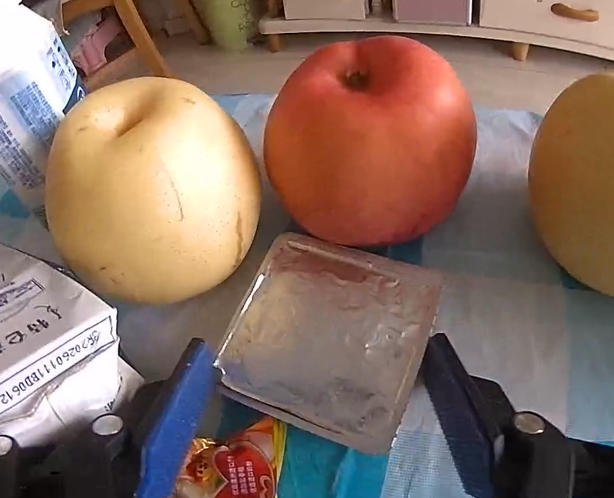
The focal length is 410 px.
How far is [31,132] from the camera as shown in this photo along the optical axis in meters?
0.127

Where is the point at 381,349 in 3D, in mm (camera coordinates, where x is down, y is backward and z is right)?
(29, -114, 22)

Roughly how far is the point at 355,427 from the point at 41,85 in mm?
158

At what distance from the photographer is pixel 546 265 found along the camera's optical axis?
132mm

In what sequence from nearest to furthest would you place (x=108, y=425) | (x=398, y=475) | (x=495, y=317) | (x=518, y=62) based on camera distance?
(x=108, y=425), (x=398, y=475), (x=495, y=317), (x=518, y=62)

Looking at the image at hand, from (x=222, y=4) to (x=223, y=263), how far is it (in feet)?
4.127

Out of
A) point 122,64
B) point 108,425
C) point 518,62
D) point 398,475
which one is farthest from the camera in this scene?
point 122,64

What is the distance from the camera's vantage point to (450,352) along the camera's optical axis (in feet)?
0.332

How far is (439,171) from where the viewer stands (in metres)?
0.116

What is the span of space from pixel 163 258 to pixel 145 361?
0.049 m

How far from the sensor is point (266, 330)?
12.5cm

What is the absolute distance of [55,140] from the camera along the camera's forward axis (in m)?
0.109

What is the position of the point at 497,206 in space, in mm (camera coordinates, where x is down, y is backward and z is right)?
(-17, -151, 78)

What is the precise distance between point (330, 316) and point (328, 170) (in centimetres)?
4.4

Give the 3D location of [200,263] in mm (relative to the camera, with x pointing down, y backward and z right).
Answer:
(5, -121, -33)

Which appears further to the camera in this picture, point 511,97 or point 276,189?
point 511,97

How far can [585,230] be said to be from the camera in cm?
10.3

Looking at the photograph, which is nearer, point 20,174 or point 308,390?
point 308,390

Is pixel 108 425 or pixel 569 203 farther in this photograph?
pixel 569 203

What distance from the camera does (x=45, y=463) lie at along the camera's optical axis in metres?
0.063

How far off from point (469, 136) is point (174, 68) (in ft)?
4.476

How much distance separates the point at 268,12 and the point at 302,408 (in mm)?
1239

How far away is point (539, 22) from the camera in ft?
2.703
